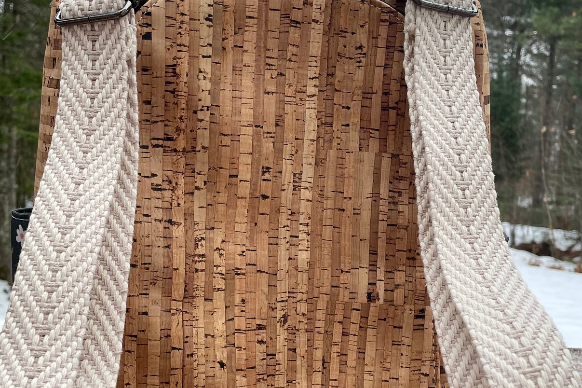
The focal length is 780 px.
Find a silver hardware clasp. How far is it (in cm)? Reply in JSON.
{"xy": [101, 14], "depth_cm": 42.2}
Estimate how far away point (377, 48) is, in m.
0.451
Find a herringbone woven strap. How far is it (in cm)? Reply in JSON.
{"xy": [501, 328], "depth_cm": 38.0}
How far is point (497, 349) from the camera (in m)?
0.373
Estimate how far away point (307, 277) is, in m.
0.459
